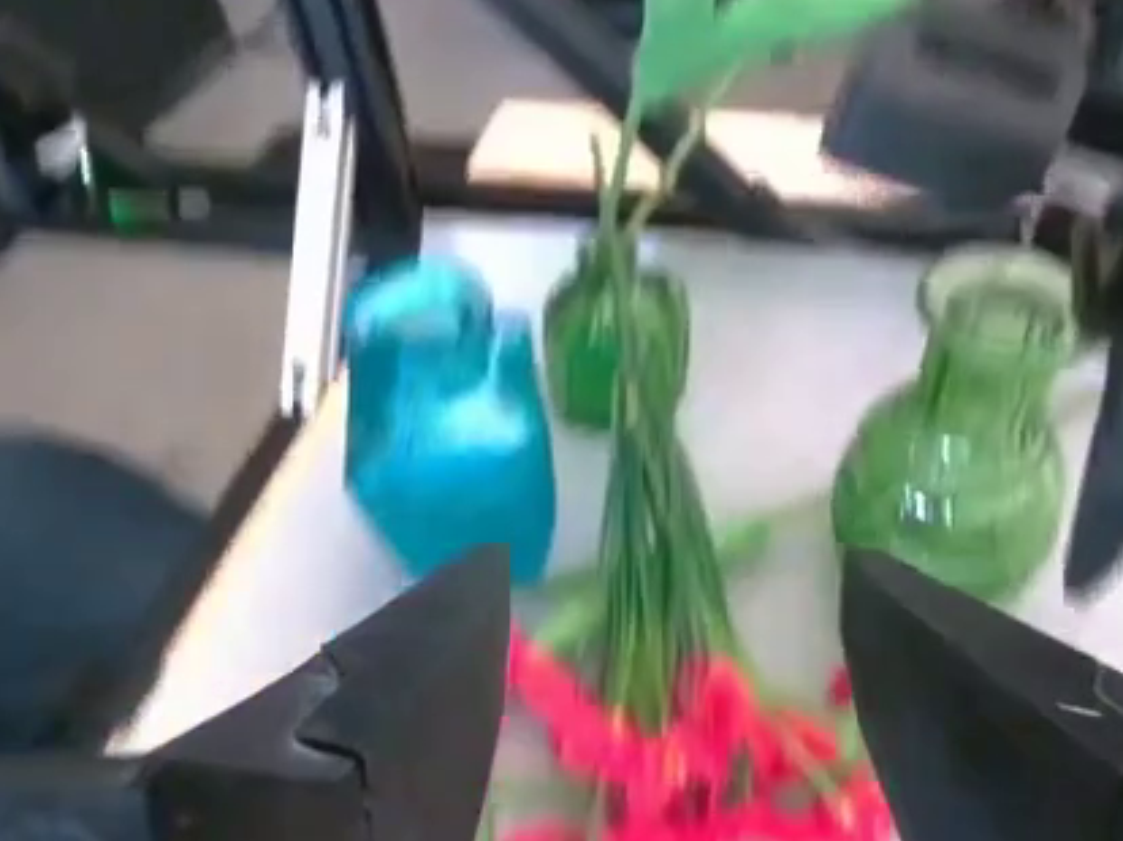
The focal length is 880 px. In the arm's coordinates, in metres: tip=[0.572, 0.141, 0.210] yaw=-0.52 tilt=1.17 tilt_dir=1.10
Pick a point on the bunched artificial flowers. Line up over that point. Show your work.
Bunched artificial flowers: pixel (676, 766)
Going straight down, the gripper lands: below the picture
Gap right in the picture ≈ -0.007 m
Gap up in the picture ≈ 0.049 m
Picture right, in the arm's axes = (cos(yaw), sin(yaw)) = (cos(-0.52), sin(-0.52)) = (0.868, -0.497)
Picture up, in the arm's axes = (-sin(yaw), cos(yaw)) = (0.497, 0.868)
Move = gap right · picture right + gap up · picture up = -0.007 · (0.868, -0.497) + 0.049 · (0.497, 0.868) = (0.018, 0.046) m
Goal = tip + move = (0.572, 0.141) + (0.018, 0.046) = (0.590, 0.187) m
Distance to move = √(0.018² + 0.046²) = 0.049 m
Lined up before the move (within 0.02 m)? 0.049 ≥ 0.02, so no
